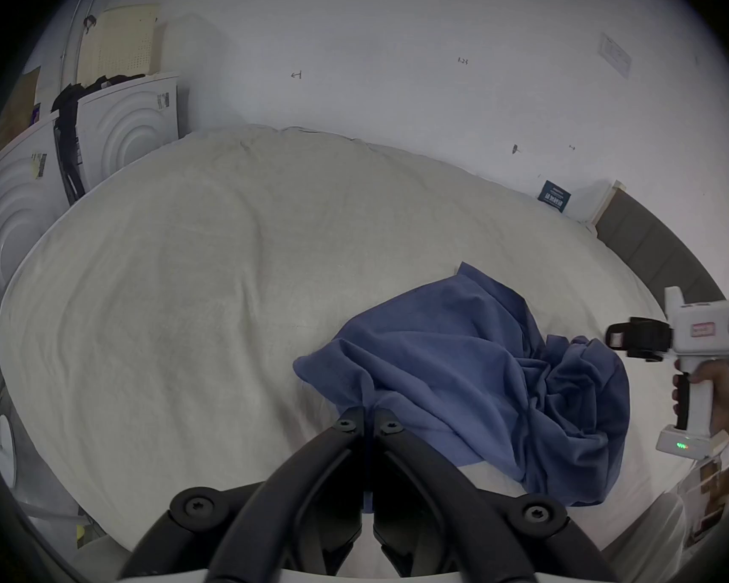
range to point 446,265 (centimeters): 33.2
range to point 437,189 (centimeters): 56.2
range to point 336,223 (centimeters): 35.1
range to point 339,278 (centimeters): 27.5
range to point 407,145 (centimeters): 90.2
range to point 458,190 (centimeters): 60.4
